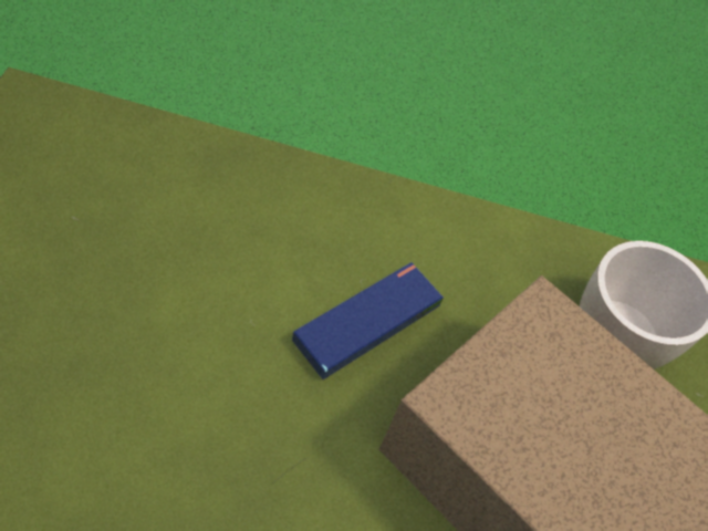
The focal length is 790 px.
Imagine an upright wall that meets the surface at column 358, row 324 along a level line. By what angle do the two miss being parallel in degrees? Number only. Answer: 90
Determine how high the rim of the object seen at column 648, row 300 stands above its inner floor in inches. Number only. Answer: 1.9
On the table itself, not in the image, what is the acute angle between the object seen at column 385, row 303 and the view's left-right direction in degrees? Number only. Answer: 38
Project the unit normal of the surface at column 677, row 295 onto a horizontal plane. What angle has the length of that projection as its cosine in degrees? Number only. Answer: 5
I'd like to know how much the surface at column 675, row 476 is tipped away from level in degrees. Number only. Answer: 0
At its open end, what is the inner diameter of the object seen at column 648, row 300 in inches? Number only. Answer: 2.3
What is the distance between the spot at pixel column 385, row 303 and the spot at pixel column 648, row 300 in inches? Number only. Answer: 6.4
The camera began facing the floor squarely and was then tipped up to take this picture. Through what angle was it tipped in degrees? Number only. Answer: 35
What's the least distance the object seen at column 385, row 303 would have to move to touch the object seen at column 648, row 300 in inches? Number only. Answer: 3.1
